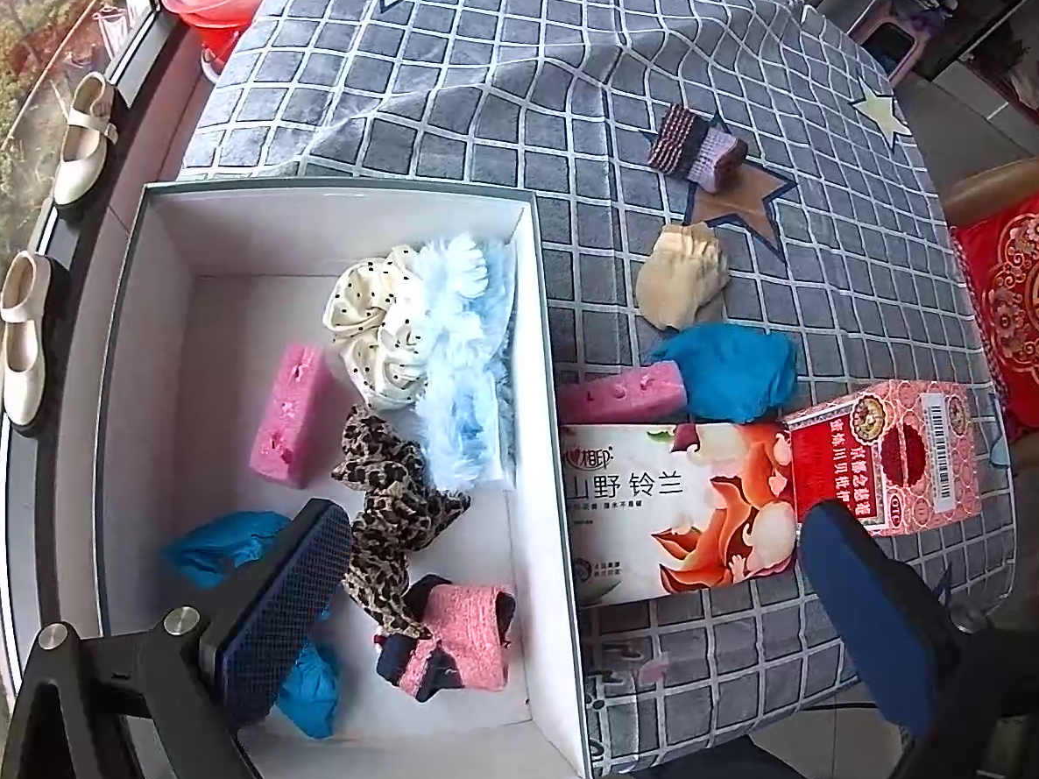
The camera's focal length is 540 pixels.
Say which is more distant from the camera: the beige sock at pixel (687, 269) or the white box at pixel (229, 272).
beige sock
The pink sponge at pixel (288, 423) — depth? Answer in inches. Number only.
9.2
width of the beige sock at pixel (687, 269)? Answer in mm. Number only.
54
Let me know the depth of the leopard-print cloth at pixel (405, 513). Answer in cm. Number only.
23.8
